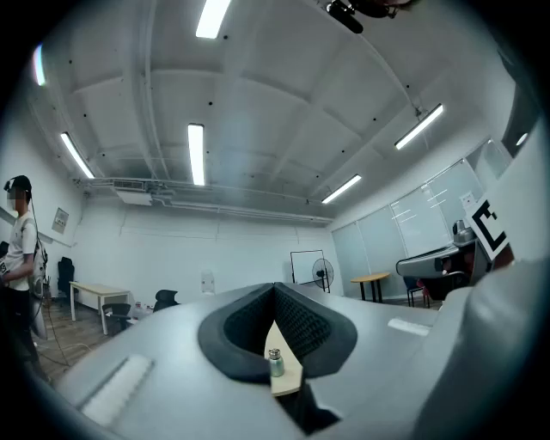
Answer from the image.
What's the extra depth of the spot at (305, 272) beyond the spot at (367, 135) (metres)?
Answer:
1.08m
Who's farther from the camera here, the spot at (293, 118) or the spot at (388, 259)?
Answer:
The spot at (388, 259)
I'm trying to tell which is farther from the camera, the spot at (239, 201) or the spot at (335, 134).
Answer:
The spot at (239, 201)
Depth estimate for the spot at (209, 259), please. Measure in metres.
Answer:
2.72m
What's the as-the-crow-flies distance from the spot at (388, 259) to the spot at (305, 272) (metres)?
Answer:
2.20m
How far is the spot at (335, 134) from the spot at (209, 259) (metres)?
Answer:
3.98m
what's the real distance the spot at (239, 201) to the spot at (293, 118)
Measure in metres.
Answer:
2.60m
